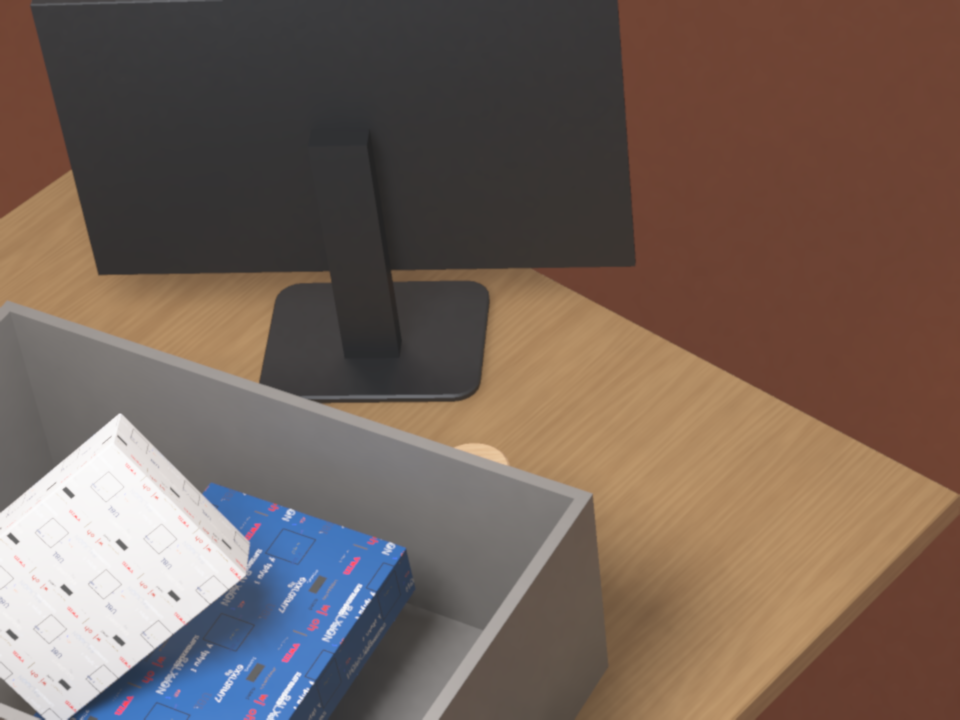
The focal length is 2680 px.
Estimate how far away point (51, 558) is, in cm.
214.5
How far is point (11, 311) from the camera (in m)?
2.434
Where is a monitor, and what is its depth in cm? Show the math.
Position in the image: (348, 163)
Edge pixels: (80, 201), (631, 201)
Size in the image = 631 - 80 = 551 px
True size ≈ 52.8 cm
Depth = focal length · true size / size in the image = 2680 · 52.8 / 551 = 256.8 cm
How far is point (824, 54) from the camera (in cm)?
416.2
